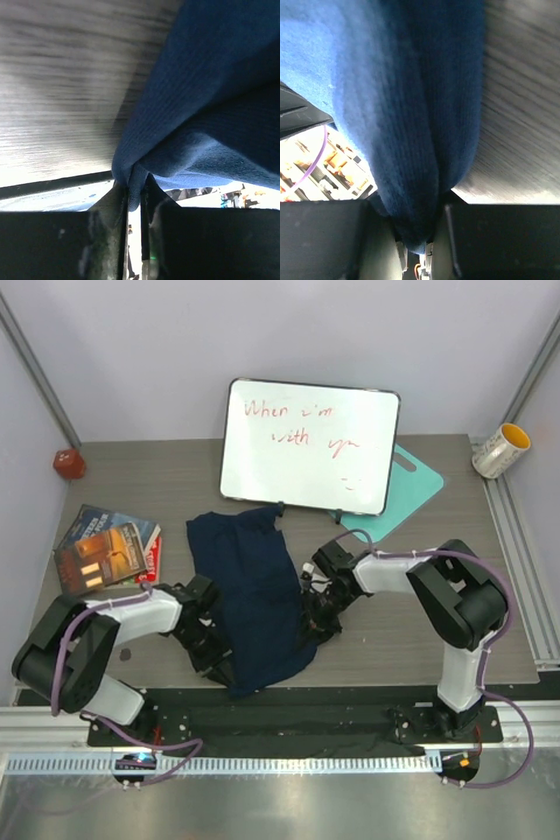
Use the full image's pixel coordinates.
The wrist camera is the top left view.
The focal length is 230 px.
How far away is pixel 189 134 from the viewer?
0.073 meters

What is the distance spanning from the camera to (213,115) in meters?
0.066

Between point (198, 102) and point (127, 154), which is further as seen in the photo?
point (127, 154)

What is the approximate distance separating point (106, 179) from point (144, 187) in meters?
0.068

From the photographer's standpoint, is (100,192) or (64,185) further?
(100,192)

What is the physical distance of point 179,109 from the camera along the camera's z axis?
0.061 meters

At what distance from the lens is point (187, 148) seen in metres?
0.079

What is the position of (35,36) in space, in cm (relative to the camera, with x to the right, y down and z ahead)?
(-1.2, -1.2, 2.7)

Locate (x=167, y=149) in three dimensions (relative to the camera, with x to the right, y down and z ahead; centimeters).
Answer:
(1.0, 0.3, 8.3)

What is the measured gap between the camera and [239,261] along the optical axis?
29 mm

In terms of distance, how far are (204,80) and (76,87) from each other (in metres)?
0.028

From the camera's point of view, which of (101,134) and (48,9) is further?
(101,134)

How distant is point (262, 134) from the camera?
2.39 inches

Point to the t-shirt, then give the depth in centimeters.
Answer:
(234, 99), 6.3 centimeters

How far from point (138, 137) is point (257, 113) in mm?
35

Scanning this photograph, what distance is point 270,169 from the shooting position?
0.065 meters

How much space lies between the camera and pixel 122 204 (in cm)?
8.5

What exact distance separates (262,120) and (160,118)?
0.089ft
